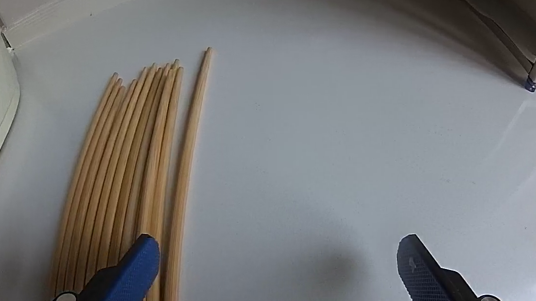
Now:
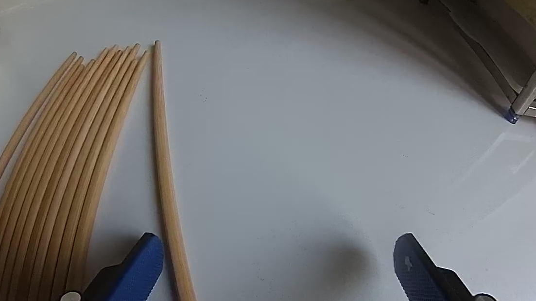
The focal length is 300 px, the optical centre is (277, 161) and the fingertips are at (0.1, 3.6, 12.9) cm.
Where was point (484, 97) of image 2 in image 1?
[502, 69]
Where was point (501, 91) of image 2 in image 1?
[518, 62]
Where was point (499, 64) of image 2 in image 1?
[512, 37]
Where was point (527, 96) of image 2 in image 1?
out of view
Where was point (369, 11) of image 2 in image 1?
[384, 1]
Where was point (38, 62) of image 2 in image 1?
[76, 88]
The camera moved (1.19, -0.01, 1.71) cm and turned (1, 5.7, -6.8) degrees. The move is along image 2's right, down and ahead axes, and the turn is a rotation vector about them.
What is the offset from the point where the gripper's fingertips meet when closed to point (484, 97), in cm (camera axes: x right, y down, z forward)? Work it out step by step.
Same point in image 1: (502, 69)
Lens distortion: too large to triangulate
Depth by eye ≈ 20.6 cm
Right of the camera ≈ 17.5 cm
Down from the camera ≈ -5.5 cm
From the fingertips = (right, down, depth) - fingertips = (17.5, -5.5, 20.6) - (0.1, 3.6, 12.9) = (17.4, -9.1, 7.7) cm
Would the fingertips close on that exact spot? no
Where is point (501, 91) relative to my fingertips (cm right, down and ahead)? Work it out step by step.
Same point in image 1: (518, 62)
Lens distortion: too large to triangulate
Depth by eye ≈ 21.7 cm
Right of the camera ≈ 21.0 cm
Down from the camera ≈ -6.6 cm
From the fingertips = (right, down, depth) - fingertips = (21.0, -6.6, 21.7) - (0.1, 3.6, 12.9) = (20.9, -10.2, 8.8) cm
Would the fingertips close on that exact spot? no
